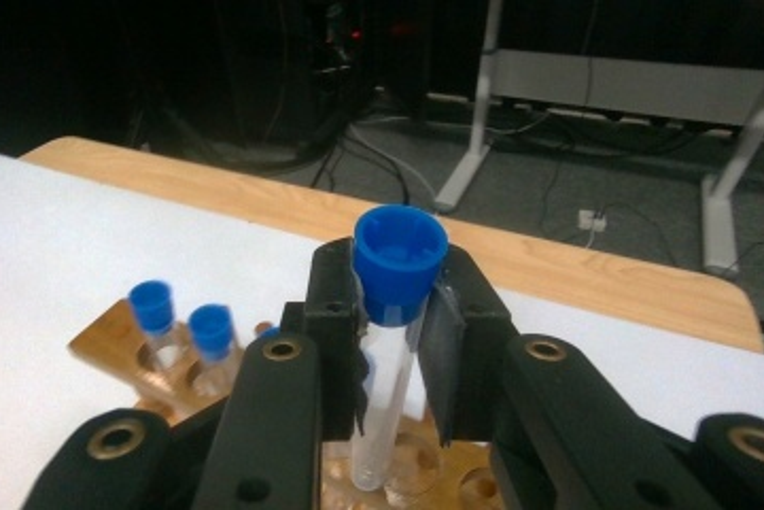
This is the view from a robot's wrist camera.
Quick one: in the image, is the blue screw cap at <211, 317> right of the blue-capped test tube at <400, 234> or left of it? left
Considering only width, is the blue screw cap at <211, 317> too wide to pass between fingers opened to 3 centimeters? nope
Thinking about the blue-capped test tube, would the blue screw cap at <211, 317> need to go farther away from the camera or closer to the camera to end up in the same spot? closer
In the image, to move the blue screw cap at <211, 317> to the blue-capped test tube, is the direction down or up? up
